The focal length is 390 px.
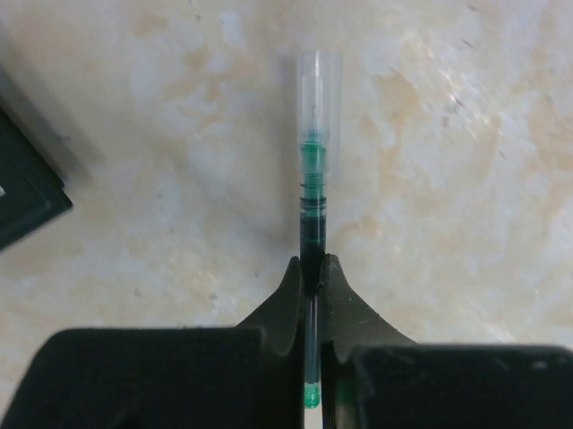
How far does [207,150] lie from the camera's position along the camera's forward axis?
0.495ft

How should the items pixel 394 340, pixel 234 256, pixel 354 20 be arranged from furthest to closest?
1. pixel 234 256
2. pixel 354 20
3. pixel 394 340

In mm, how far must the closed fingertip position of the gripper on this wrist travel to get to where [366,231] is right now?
29

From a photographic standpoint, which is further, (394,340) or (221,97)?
(221,97)

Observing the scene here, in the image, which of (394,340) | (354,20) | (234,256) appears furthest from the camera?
(234,256)

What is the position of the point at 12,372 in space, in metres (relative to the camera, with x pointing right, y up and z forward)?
(-0.122, -0.071, 0.182)

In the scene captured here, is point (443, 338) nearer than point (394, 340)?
No

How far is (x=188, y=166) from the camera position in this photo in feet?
0.50

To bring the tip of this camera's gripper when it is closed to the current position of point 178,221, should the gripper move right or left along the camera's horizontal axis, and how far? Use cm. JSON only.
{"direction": "left", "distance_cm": 5.5}

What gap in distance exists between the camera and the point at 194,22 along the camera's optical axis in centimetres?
13.7

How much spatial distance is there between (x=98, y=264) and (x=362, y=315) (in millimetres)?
123

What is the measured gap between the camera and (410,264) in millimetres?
168

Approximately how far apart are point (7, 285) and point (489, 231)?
8.09 inches

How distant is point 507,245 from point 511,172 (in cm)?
3.4

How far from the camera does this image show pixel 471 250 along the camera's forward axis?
6.53 inches

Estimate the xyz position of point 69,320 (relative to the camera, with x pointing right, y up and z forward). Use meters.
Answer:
(-0.094, -0.046, 0.174)

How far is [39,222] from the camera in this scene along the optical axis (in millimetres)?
138

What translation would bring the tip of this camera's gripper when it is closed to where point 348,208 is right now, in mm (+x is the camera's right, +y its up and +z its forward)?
(14, 22, 10)

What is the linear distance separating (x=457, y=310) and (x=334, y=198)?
0.08 m

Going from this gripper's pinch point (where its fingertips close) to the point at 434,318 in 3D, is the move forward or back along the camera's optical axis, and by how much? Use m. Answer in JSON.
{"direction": "forward", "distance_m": 0.028}

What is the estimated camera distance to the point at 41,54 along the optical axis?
0.14 meters

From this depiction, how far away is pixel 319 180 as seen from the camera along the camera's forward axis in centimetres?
13.6

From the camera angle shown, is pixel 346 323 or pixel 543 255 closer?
pixel 346 323

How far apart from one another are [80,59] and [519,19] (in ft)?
0.52

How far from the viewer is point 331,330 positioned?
8.0 centimetres

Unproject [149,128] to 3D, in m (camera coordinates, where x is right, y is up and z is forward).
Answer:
(-0.051, 0.032, 0.148)

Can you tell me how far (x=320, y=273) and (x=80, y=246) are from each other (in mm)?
103
